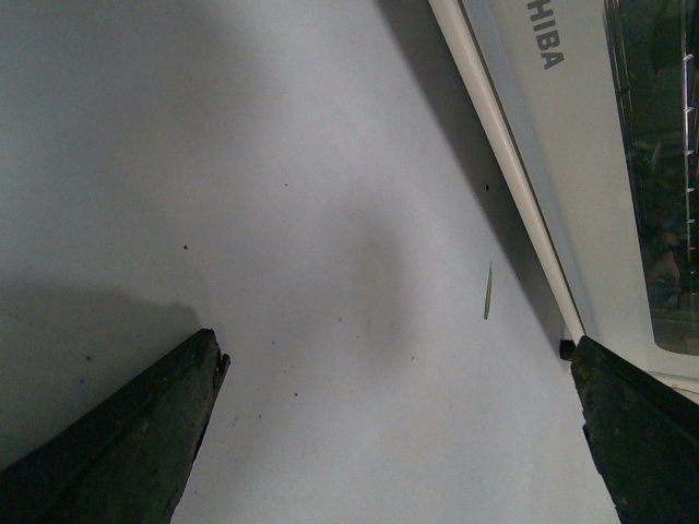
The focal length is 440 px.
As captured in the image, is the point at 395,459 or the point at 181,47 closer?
the point at 181,47

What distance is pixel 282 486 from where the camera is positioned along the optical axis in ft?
0.39

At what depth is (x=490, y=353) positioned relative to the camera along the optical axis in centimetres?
24.1

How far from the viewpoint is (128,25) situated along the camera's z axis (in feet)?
0.29

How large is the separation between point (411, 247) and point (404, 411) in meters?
0.07

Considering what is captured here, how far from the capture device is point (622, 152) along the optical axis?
14.6 centimetres

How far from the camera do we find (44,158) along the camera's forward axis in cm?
7.8

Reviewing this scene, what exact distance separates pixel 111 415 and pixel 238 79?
83 mm

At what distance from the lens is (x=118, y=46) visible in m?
0.09

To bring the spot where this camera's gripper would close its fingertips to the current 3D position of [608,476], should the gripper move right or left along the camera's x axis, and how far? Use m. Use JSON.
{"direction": "right", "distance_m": 0.043}

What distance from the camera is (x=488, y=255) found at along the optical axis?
0.783 feet

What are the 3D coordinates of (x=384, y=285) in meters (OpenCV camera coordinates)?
(0.013, 0.006, 0.161)

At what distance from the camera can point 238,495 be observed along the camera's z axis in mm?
108

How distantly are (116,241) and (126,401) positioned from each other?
32 mm

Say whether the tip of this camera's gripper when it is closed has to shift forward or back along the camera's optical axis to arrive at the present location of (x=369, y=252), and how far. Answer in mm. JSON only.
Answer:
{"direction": "forward", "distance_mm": 52}

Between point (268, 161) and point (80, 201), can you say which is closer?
point (80, 201)

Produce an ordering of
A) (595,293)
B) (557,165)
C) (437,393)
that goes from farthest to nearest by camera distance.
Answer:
(595,293) > (437,393) > (557,165)

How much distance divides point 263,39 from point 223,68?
0.02m

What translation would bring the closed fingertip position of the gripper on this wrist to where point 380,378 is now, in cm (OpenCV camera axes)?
(0.3, 1.9, 5.7)

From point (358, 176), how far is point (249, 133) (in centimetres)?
4.7

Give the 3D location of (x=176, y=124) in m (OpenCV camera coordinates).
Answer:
(-0.039, -0.032, 0.097)

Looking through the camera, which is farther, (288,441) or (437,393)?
(437,393)

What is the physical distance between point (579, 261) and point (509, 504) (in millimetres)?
161

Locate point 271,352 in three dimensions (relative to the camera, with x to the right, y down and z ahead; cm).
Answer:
(-2.1, 2.3, 11.7)

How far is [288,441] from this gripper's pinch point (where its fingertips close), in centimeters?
4.3

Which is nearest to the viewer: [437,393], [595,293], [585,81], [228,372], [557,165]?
[228,372]

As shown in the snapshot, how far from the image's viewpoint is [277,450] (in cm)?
11.9
